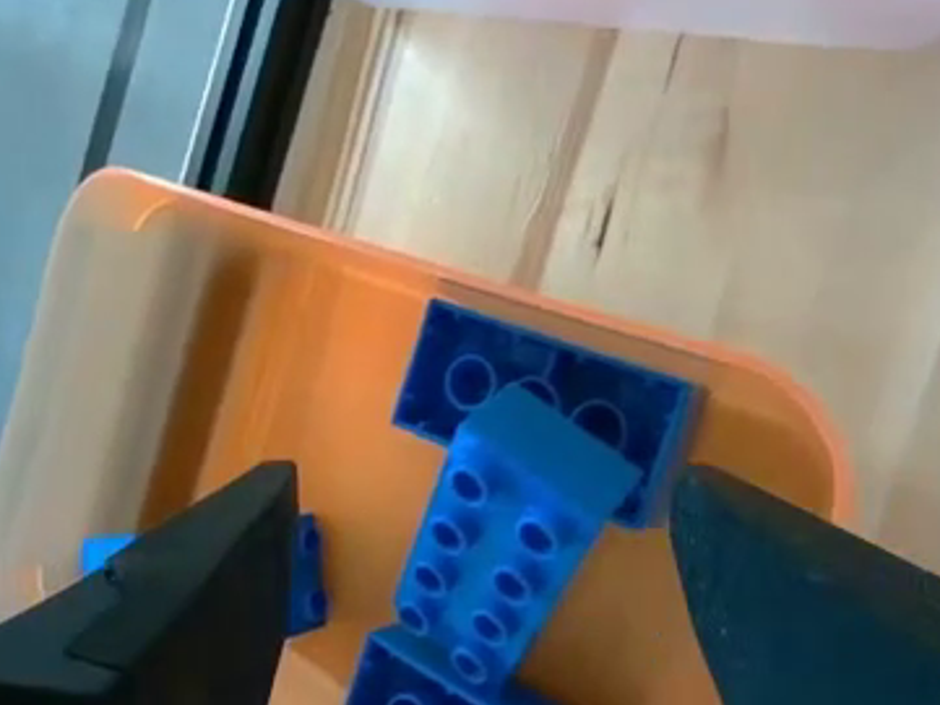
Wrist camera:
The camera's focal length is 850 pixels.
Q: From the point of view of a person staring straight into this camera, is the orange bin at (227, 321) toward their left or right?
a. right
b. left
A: a
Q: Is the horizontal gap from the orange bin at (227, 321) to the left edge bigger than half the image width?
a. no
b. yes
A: a
